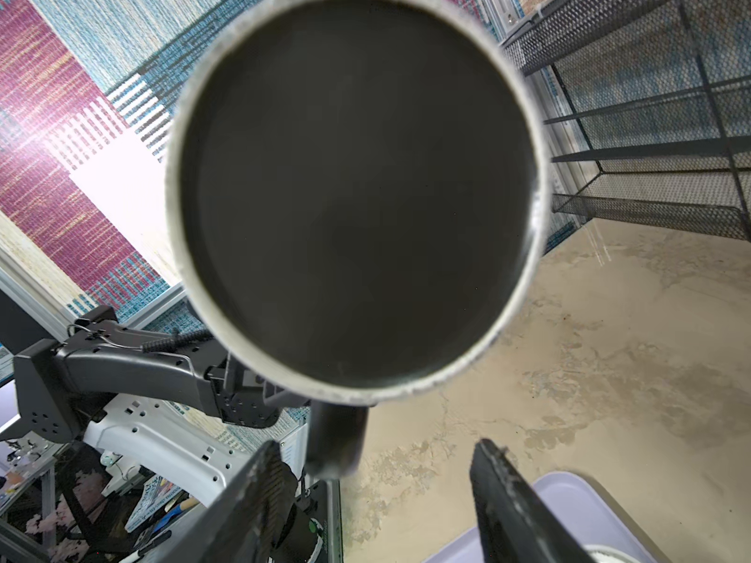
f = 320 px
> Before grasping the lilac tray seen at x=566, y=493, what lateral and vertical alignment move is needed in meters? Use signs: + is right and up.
[0.199, -0.248]
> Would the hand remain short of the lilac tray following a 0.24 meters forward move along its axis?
No.
